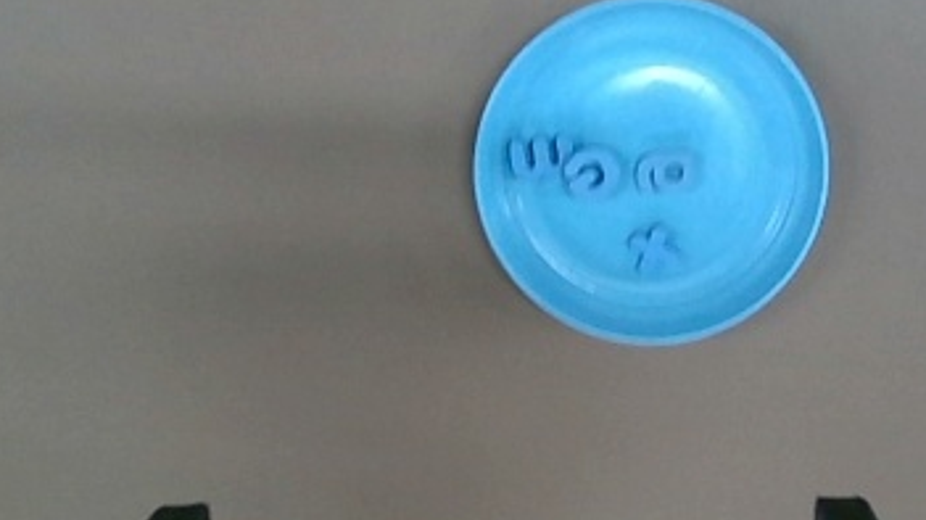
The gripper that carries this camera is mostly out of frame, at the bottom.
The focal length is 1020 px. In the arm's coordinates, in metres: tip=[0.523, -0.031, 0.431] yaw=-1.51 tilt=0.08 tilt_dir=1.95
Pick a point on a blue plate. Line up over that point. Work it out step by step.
Blue plate: at (655, 135)
Spot straight below the gripper: (611, 144)
Gap right in the image ≈ 0.025 m
Gap up in the image ≈ 0.005 m
Image right, in the arm's axes = (cos(yaw), sin(yaw)) = (cos(-1.51), sin(-1.51)) = (0.061, -0.998)
Image up, in the arm's axes = (-sin(yaw), cos(yaw)) = (0.998, 0.061)
Move = gap right × image right + gap up × image up = 0.025 × (0.061, -0.998) + 0.005 × (0.998, 0.061) = (0.007, -0.025) m
Goal = tip + move = (0.523, -0.031) + (0.007, -0.025) = (0.530, -0.056) m
Length of the move = √(0.007² + (-0.025)²) = 0.026 m
Lined up to begin with (within 0.02 m)? 0.026 ≥ 0.02, so no
